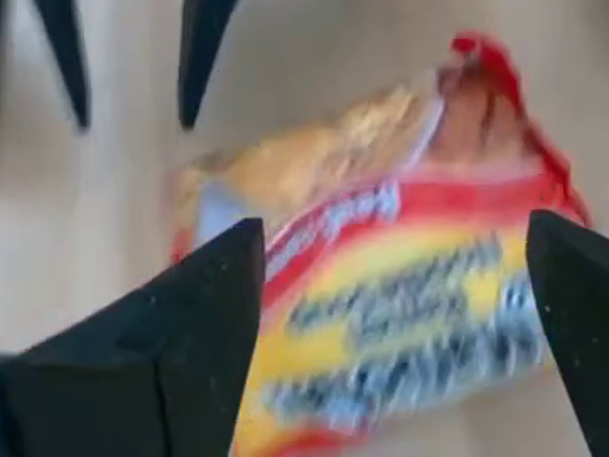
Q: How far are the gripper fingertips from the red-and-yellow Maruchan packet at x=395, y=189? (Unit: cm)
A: 6cm.
